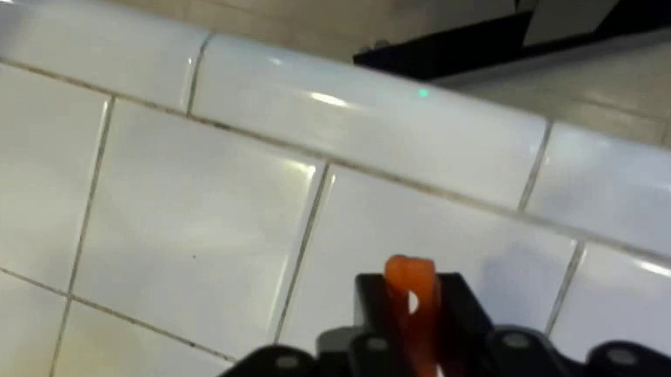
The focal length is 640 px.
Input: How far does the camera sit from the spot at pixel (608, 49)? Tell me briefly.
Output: Maybe 120.5 cm.
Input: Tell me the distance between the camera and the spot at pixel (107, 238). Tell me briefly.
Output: Maybe 31.6 cm.
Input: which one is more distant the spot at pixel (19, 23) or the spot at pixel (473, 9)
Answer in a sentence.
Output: The spot at pixel (473, 9) is further away.
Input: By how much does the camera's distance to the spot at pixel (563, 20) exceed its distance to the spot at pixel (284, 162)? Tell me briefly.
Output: Around 59.1 cm deeper.
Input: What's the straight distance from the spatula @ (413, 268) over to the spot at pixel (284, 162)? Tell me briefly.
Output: Estimated: 14.2 cm.
